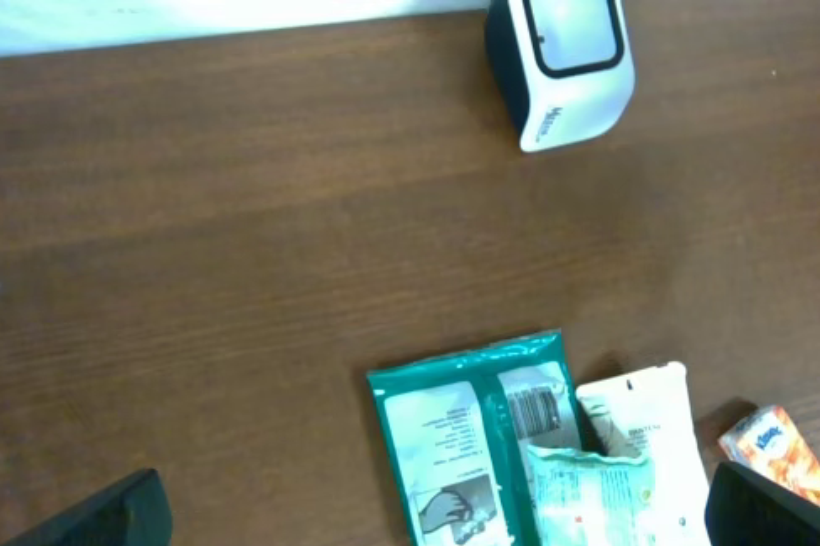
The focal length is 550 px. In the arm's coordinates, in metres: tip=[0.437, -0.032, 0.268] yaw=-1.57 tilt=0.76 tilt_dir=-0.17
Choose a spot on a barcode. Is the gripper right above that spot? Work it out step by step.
Barcode: at (531, 404)
Going straight down, the gripper lands at: (371, 472)
Gap right in the image ≈ 0.107 m
Gap up in the image ≈ 0.046 m
Image right, in the arm's axes = (cos(yaw), sin(yaw)) = (cos(-1.57), sin(-1.57)) = (0.001, -1.000)
Image up, in the arm's axes = (-sin(yaw), cos(yaw)) = (1.000, 0.001)
Move = gap right × image right + gap up × image up = 0.107 × (0.001, -1.000) + 0.046 × (1.000, 0.001) = (0.046, -0.107) m
New position = tip + move = (0.437, -0.032) + (0.046, -0.107) = (0.483, -0.139) m
Length of the move = √(0.046² + (-0.107)²) = 0.116 m
Lined up (within 0.02 m)? 0.116 ≥ 0.02, so no
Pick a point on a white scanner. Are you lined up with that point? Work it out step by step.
White scanner: at (558, 49)
Going straight down, the gripper lands at: (371, 472)
Gap right in the image ≈ 0.116 m
Gap up in the image ≈ 0.290 m
Image right, in the arm's axes = (cos(yaw), sin(yaw)) = (cos(-1.57), sin(-1.57)) = (0.001, -1.000)
Image up, in the arm's axes = (-sin(yaw), cos(yaw)) = (1.000, 0.001)
Move = gap right × image right + gap up × image up = 0.116 × (0.001, -1.000) + 0.290 × (1.000, 0.001) = (0.290, -0.116) m
New position = tip + move = (0.437, -0.032) + (0.290, -0.116) = (0.727, -0.148) m
Length of the move = √(0.290² + (-0.116)²) = 0.312 m
Lined up (within 0.02 m)? 0.312 ≥ 0.02, so no
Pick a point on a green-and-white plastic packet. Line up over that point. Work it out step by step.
Green-and-white plastic packet: at (476, 404)
Going straight down, the gripper lands at: (371, 472)
Gap right in the image ≈ 0.067 m
Gap up in the image ≈ 0.045 m
Image right, in the arm's axes = (cos(yaw), sin(yaw)) = (cos(-1.57), sin(-1.57)) = (0.001, -1.000)
Image up, in the arm's axes = (-sin(yaw), cos(yaw)) = (1.000, 0.001)
Move = gap right × image right + gap up × image up = 0.067 × (0.001, -1.000) + 0.045 × (1.000, 0.001) = (0.045, -0.067) m
New position = tip + move = (0.437, -0.032) + (0.045, -0.067) = (0.482, -0.099) m
Length of the move = √(0.045² + (-0.067)²) = 0.081 m
Lined up to begin with (within 0.02 m)? 0.081 ≥ 0.02, so no
